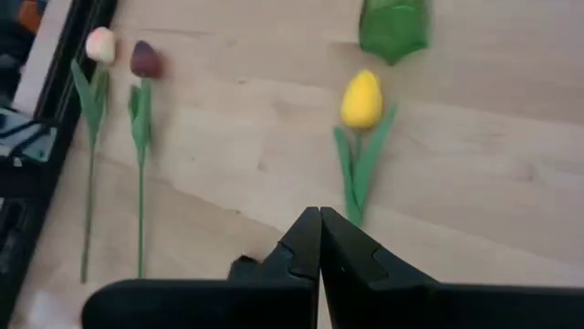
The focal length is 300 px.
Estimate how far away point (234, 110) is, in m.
0.319
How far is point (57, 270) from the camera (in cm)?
38.9
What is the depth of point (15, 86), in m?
1.316
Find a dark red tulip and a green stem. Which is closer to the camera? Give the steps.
Dark red tulip: pixel (147, 60), depth ~ 35.4 cm
Green stem: pixel (92, 147), depth ~ 39.6 cm
Depths: 35.4 < 39.6
Answer: dark red tulip
